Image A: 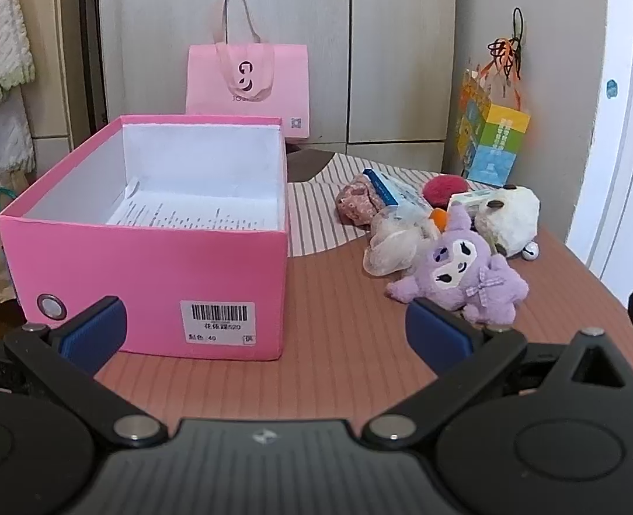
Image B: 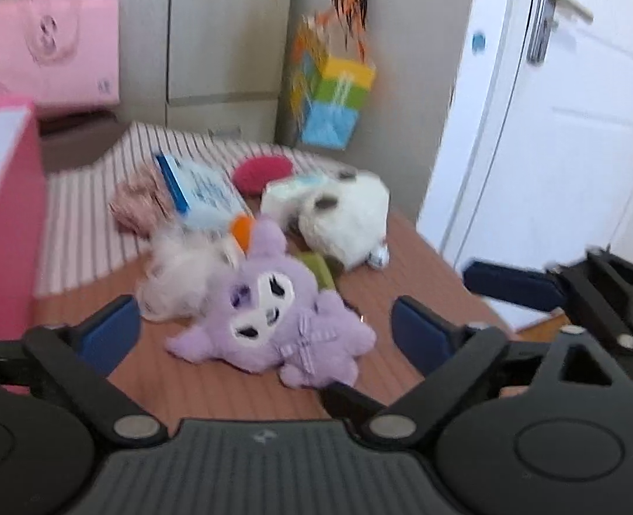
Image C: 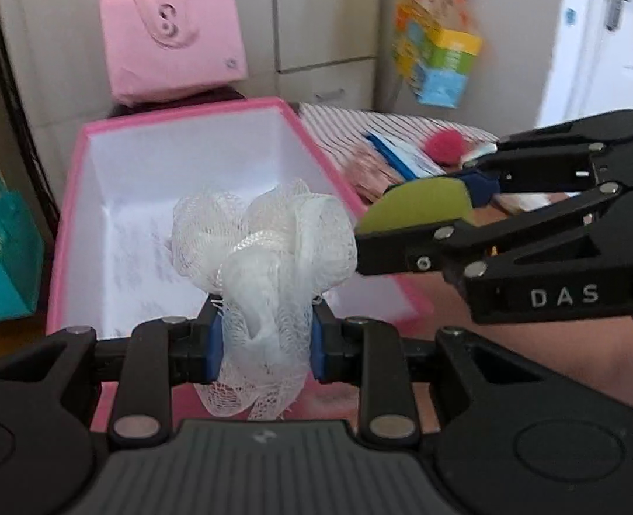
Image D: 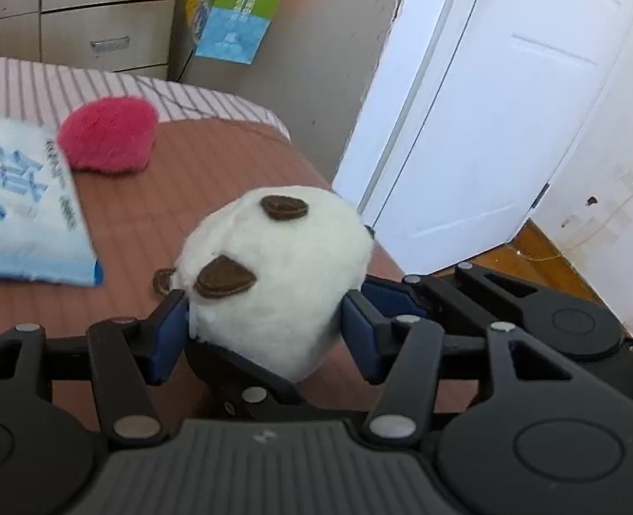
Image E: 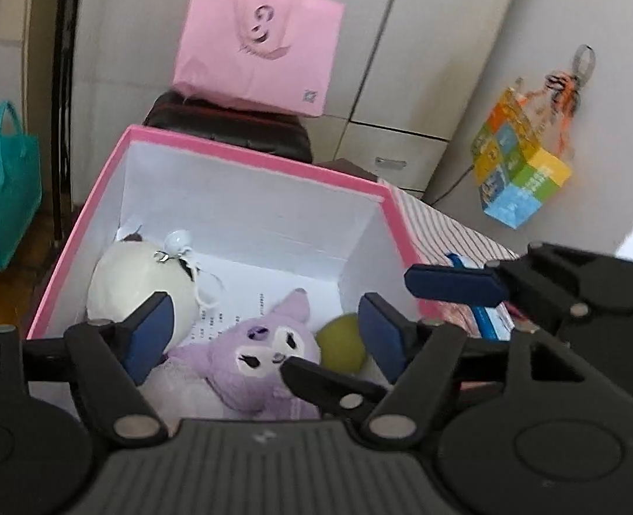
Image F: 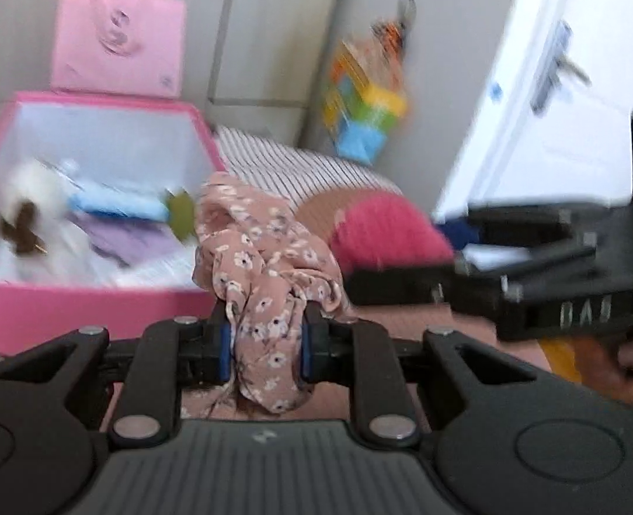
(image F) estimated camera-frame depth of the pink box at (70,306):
0.210 metres
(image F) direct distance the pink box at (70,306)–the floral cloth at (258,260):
0.133 metres
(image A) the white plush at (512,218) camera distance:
0.444 metres
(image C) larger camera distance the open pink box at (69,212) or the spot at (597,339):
the spot at (597,339)
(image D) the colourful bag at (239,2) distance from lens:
0.570 metres
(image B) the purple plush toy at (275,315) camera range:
0.262 metres
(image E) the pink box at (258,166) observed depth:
0.313 metres
